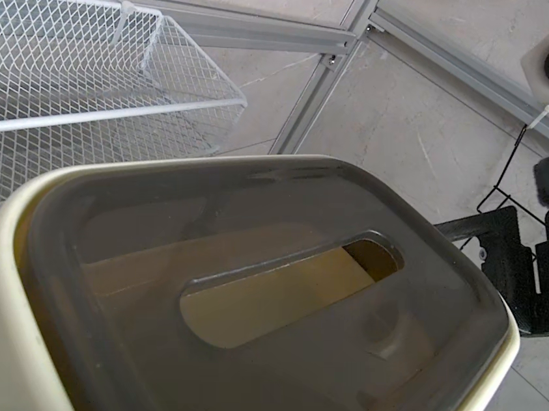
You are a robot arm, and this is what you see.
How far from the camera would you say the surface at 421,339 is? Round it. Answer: It's roughly 15 centimeters from the lens.
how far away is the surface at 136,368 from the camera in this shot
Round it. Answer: 9 centimeters from the camera.
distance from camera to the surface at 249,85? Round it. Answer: Around 60 centimeters.
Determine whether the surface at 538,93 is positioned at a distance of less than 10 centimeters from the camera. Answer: no
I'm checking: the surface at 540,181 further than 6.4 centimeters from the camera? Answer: yes
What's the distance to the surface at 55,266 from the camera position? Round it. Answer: Around 9 centimeters.
